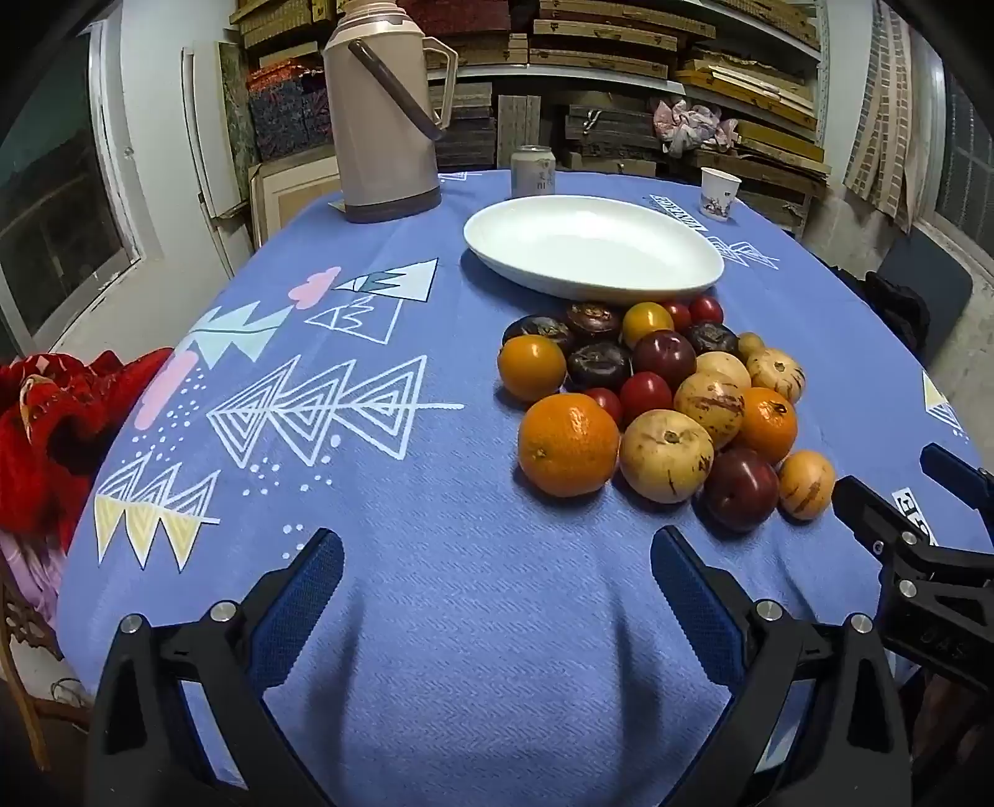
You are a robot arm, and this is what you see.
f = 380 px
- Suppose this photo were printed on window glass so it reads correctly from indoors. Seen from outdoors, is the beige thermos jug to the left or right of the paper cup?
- right
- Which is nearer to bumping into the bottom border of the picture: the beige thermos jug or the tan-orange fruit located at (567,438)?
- the tan-orange fruit
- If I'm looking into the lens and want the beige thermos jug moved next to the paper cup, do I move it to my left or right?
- left
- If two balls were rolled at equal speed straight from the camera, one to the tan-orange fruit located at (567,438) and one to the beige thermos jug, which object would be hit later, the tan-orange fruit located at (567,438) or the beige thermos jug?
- the beige thermos jug
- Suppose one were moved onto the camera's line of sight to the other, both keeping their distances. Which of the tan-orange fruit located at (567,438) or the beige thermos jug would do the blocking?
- the tan-orange fruit
